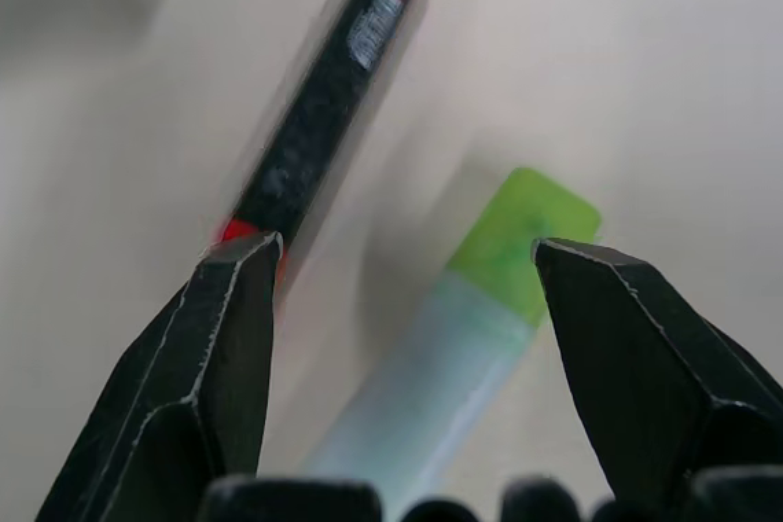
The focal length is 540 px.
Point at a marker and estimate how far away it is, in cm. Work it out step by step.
Location: (322, 109)
Edge pixels: (300, 85), (355, 112)
Apparent size = sqrt((355 - 300)**2 + (112 - 85)**2) = 61 px
True size ~ 1.8 cm
Depth = focal length * true size / apparent size = 540 * 1.8 / 61 = 15.9 cm
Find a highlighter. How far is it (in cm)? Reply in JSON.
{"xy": [463, 331], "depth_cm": 14.4}
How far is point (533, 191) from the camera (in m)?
0.154
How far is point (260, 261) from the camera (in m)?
0.087
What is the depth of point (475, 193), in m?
0.162
